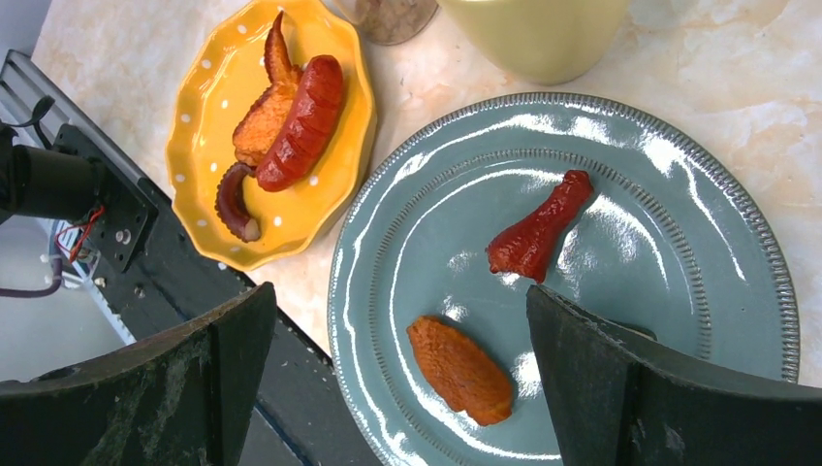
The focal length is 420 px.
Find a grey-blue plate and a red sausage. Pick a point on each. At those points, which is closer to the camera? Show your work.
Grey-blue plate: pixel (669, 262), depth ~ 18.5 cm
Red sausage: pixel (298, 148), depth ~ 26.3 cm
Compare the depths: 18.5 < 26.3
Closer: grey-blue plate
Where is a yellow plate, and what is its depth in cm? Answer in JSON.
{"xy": [295, 213], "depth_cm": 28.9}
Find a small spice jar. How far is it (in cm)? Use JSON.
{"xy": [389, 19], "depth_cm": 26.1}
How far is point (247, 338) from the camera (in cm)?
12.2
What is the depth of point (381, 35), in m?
0.269
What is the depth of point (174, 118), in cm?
33.7
